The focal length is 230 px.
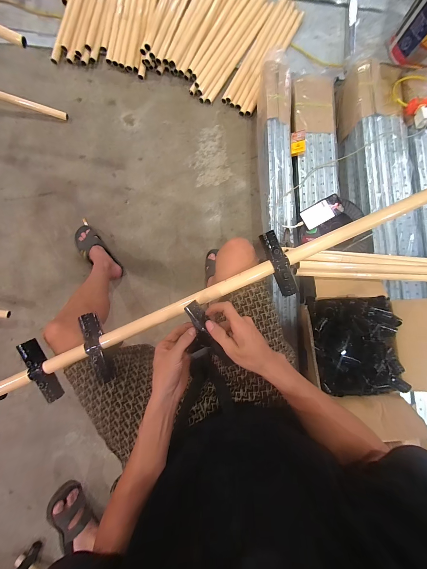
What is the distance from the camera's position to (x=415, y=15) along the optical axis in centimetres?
93.4

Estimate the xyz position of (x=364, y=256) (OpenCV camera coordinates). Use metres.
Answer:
(0.518, -0.096, 0.775)

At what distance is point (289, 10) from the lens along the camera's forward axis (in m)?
1.031

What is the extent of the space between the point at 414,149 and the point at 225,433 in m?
1.320

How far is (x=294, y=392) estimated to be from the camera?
363mm

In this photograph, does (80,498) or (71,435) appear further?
(71,435)

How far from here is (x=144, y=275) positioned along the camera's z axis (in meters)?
0.940

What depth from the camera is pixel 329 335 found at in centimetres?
77.1

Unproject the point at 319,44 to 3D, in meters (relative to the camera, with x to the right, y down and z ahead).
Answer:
(0.498, -1.131, 1.065)

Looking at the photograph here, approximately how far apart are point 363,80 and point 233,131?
20.67 inches

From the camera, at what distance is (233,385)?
451 mm

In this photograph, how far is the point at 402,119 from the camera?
96.7 centimetres

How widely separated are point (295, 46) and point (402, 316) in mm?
1295

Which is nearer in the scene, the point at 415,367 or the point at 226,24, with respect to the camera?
the point at 415,367

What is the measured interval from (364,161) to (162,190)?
32.54 inches

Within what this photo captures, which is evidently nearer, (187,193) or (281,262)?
(281,262)

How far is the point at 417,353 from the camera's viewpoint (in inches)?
30.07

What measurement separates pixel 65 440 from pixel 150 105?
4.597 feet

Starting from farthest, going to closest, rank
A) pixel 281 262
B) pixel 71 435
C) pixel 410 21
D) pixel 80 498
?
pixel 410 21, pixel 71 435, pixel 80 498, pixel 281 262

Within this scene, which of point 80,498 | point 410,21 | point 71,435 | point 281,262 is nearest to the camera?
point 281,262

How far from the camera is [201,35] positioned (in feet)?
3.186

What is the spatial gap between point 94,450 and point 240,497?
743 mm

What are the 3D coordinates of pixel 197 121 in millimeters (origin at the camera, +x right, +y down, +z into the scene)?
(-70, -720, 999)
